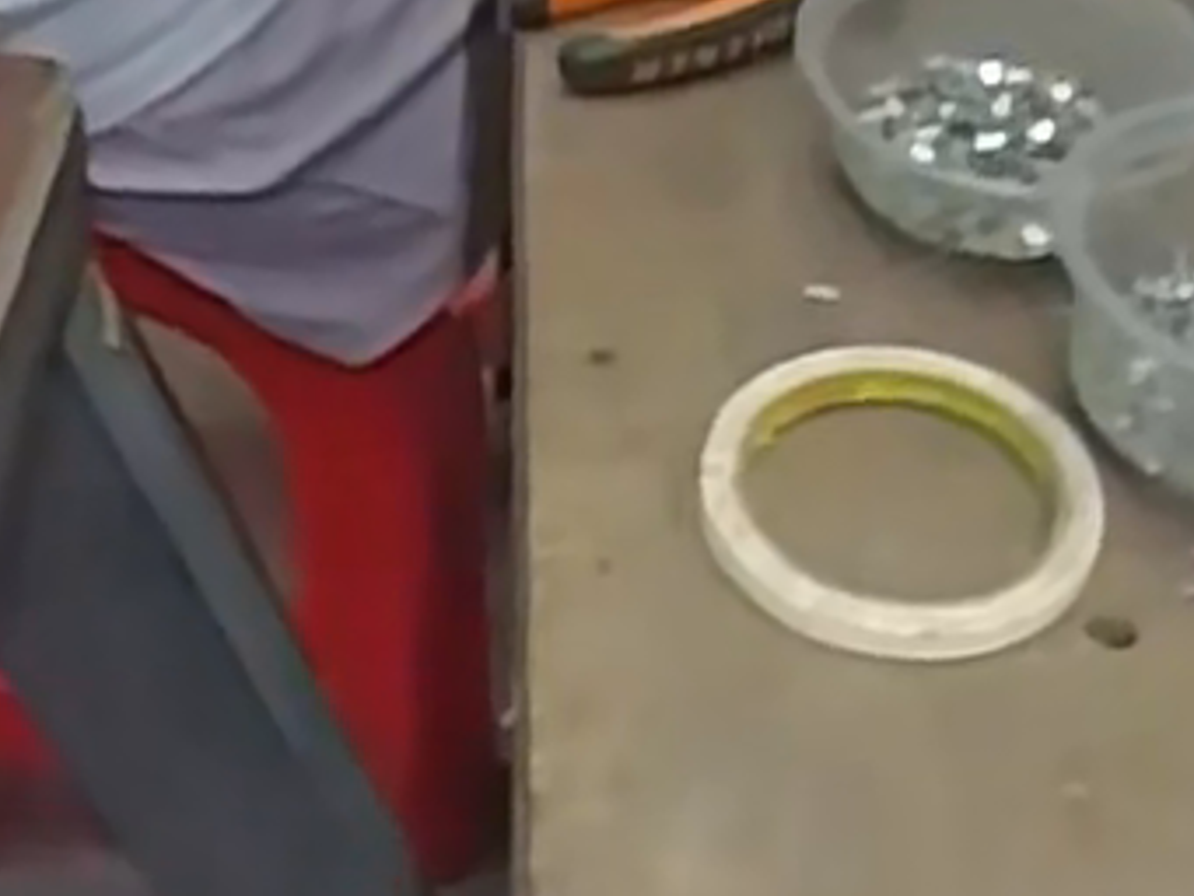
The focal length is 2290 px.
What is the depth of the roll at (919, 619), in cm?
55.9
